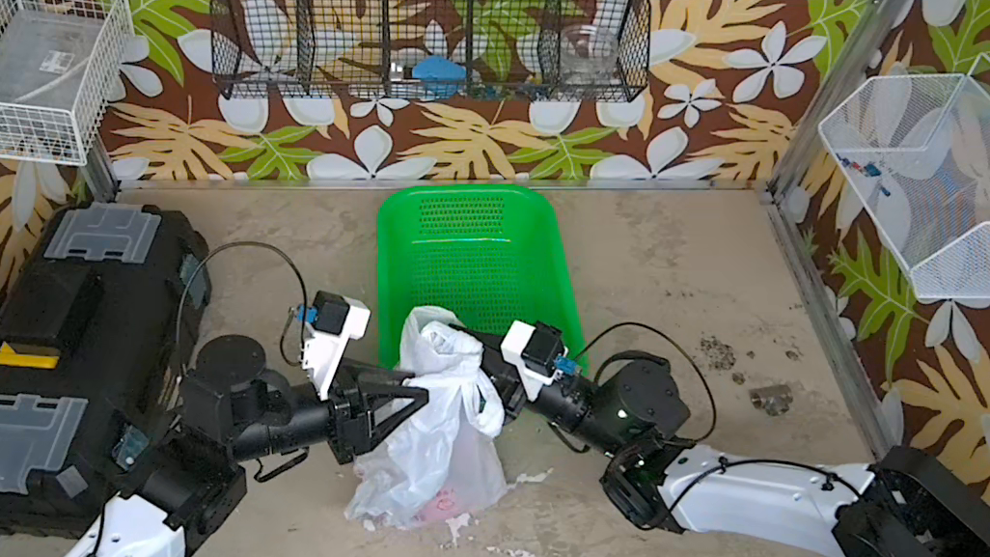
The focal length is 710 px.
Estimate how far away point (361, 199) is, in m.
1.22
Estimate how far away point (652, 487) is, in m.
0.64
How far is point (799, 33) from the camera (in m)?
1.04
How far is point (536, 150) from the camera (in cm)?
121.5
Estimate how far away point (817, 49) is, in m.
1.06
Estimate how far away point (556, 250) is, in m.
1.03
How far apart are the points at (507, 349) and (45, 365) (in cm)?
53.1
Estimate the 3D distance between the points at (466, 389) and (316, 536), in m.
0.32
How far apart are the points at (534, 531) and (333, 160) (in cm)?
68.5
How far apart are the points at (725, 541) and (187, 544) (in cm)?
64.5
